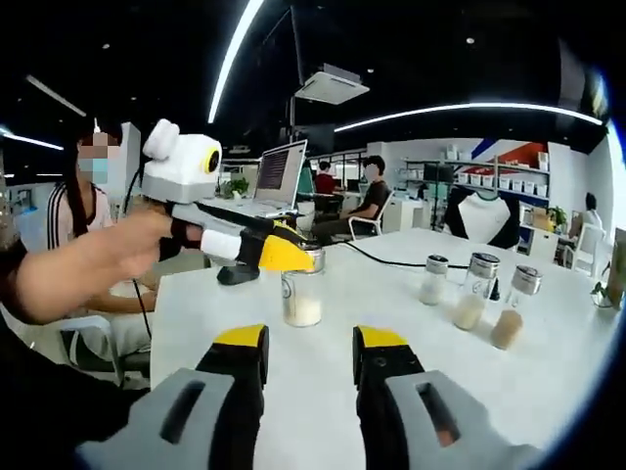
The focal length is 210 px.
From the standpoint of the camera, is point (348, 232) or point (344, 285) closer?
point (344, 285)

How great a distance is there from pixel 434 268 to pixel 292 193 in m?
0.497

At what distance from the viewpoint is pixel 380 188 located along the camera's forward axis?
1910 millimetres

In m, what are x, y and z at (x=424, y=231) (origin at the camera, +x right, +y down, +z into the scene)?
(0.616, -0.015, 0.993)

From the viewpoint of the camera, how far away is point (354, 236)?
1.946 meters

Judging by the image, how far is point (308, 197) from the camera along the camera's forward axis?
2048mm

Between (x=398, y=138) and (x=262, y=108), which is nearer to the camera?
(x=262, y=108)

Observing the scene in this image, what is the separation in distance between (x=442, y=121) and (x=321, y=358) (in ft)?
19.028

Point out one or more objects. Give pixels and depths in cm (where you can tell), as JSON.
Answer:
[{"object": "seasoning bottle", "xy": [303, 298], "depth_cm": 20.1}, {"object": "table", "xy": [548, 381]}]

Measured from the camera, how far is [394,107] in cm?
357.0

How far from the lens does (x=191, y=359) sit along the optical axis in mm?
204

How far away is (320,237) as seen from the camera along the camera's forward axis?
2.083 metres

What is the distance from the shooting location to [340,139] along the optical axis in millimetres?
5945

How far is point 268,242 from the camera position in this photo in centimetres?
16.9

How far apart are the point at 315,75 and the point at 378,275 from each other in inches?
115.64

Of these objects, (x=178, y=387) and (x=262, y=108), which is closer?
(x=178, y=387)

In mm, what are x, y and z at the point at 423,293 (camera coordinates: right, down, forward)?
(222, 116, 349)

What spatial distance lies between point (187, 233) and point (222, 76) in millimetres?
3165
